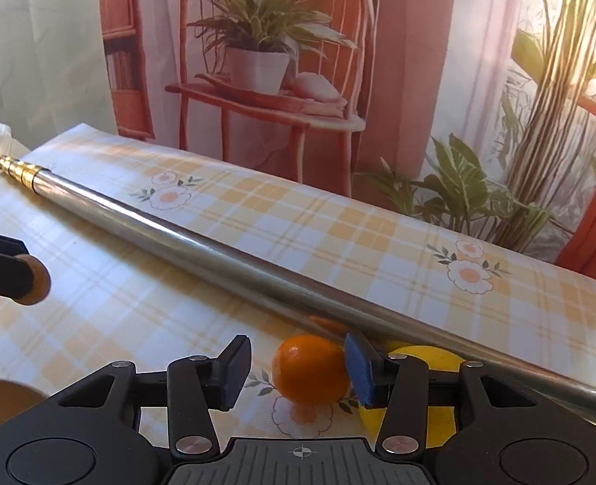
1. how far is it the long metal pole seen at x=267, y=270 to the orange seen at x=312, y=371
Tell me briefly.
About 3.0 in apart.
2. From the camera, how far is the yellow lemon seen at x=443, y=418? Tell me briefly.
Depth: 4.3 in.
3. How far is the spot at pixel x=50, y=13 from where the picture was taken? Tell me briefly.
Close to 29.6 in.
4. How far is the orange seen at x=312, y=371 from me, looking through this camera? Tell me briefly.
Roughly 5.6 in.
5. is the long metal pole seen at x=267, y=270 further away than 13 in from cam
no
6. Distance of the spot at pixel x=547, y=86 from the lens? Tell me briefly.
Maybe 14.0 in.
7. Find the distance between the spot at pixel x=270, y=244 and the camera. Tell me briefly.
I'd estimate 10.5 in.
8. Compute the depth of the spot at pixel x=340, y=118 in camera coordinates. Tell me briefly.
22.7 in from the camera.
